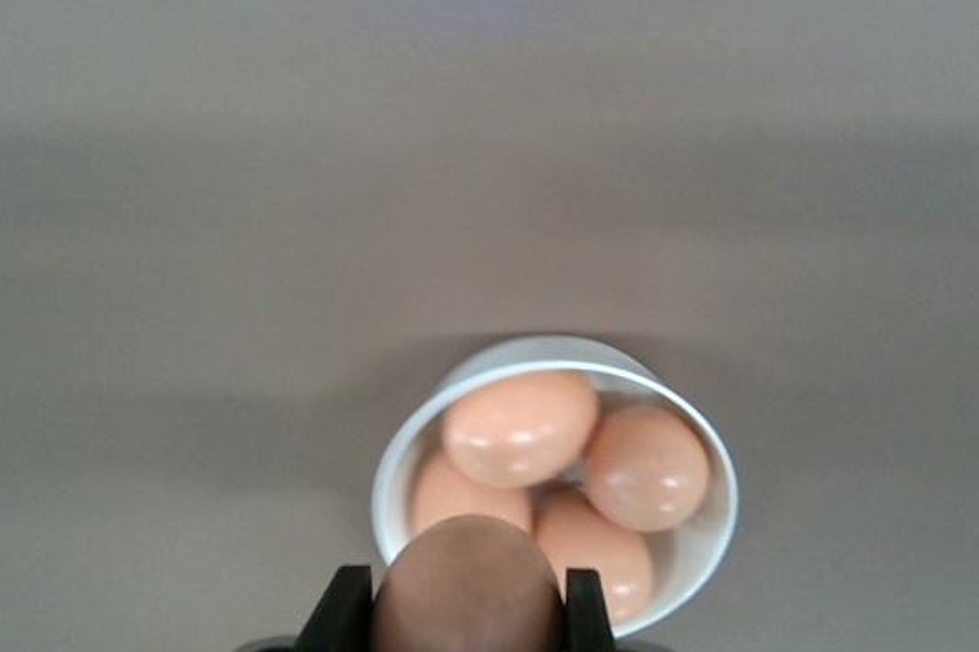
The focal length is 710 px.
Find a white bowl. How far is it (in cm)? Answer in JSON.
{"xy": [685, 552], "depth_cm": 25.5}
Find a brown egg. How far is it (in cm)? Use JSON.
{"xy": [576, 537], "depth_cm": 25.1}
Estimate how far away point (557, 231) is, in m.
0.24
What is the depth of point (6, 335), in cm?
25.4
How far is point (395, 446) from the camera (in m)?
0.23
